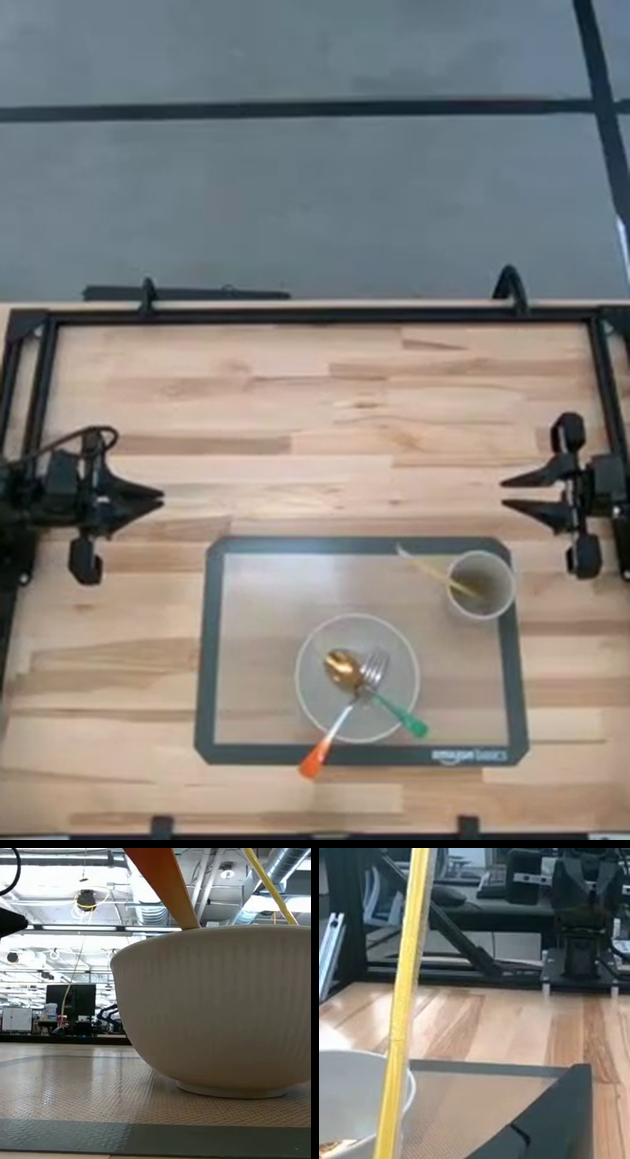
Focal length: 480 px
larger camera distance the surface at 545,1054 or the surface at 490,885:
the surface at 490,885
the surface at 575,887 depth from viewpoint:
20.7 in
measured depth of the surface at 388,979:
31.7 in
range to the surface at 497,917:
44.1 in
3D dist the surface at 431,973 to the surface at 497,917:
15.1 in
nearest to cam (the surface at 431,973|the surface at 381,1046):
the surface at 381,1046
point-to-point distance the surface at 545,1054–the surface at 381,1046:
7.4 in
